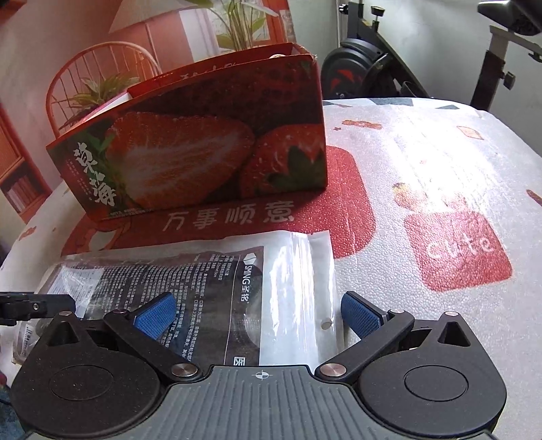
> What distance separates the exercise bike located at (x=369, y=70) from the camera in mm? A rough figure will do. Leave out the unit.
755
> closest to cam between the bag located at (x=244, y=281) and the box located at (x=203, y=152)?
bag
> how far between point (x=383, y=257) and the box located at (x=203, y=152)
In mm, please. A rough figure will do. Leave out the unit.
177
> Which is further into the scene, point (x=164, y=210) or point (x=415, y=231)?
point (x=164, y=210)
